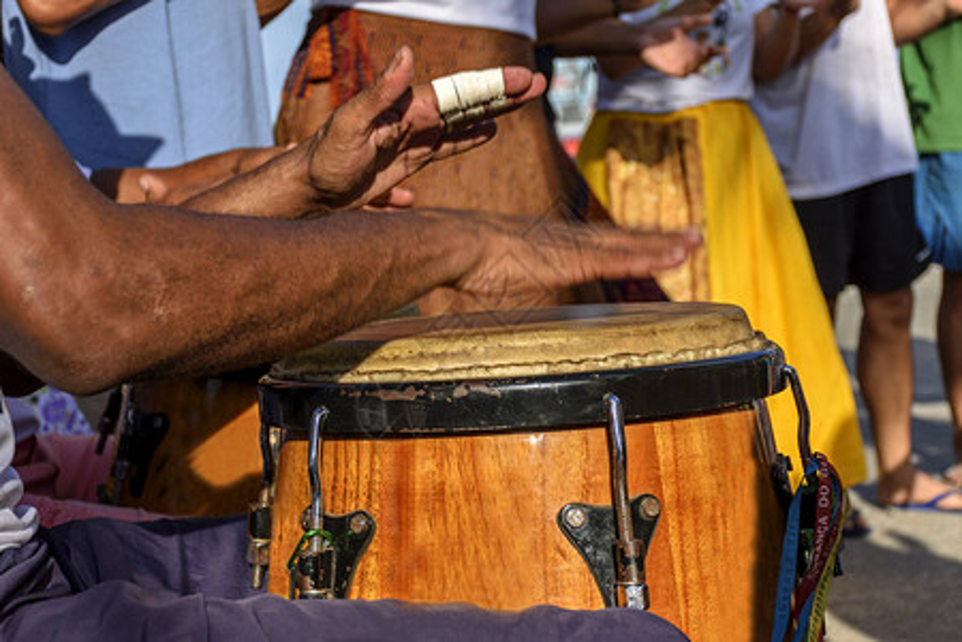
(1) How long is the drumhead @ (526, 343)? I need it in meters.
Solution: 0.299 m, roughly.
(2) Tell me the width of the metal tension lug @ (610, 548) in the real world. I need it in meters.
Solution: It's about 0.065 m across.
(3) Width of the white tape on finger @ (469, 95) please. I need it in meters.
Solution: Looks like 0.043 m.
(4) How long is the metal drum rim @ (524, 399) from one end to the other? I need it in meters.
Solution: Roughly 0.319 m at its longest.
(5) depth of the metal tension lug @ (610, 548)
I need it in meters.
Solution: Estimated at 1.154 m.
